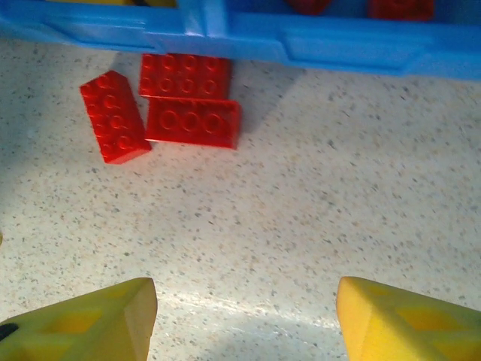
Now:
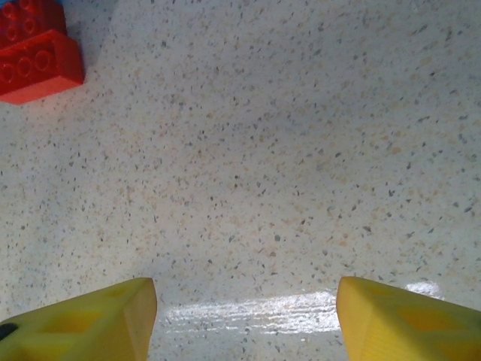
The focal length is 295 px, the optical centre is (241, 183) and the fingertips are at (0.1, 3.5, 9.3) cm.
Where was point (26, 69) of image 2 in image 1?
[191, 124]
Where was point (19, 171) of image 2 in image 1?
[137, 201]
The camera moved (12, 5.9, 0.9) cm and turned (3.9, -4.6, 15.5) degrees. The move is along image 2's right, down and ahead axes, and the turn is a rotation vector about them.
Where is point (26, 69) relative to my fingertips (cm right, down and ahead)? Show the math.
In image 1: (191, 124)
Lens distortion: small
With the camera's turn undone = (191, 124) rotated by (-3.9, 4.6, -15.5) degrees = (204, 157)
Shift in x = 204 − 26 = 178 px
Pixels from centre = 204 − 241 = -37 px
Depth = (focal length × move right − pixels from centre × move ahead) ÷ shift = (295 × 12 − (-37) × 0.9) ÷ 178 = (3540 − (-33.3)) ÷ 178 = 3573.3 ÷ 178 = 20.1 cm
Right of the camera ≈ -14.8 cm
Down from the camera ≈ -7.9 cm
From the fingertips = (right, down, depth) − fingertips = (-14.8, -7.9, 20.1) − (0.1, 3.5, 9.3) = (-14.9, -11.4, 10.8) cm
Between the fingers? no
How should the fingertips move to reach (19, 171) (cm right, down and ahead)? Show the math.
In image 1: (137, 201)
Lens distortion: small
With the camera's turn undone = (137, 201) rotated by (-3.9, 4.6, -15.5) degrees = (173, 244)
Shift in x = 173 − 19 = 154 px
Pixels from centre = 173 − 241 = -68 px
Depth = (focal length × move right − pixels from centre × move ahead) ÷ shift = (295 × 12 − (-68) × 0.9) ÷ 154 = (3540 − (-61.2)) ÷ 154 = 3601.2 ÷ 154 = 23.4 cm
Right of the camera ≈ -17.8 cm
Down from the camera ≈ -1.0 cm
From the fingertips = (right, down, depth) − fingertips = (-17.8, -1.0, 23.4) − (0.1, 3.5, 9.3) = (-17.9, -4.5, 14.1) cm
Between the fingers? no
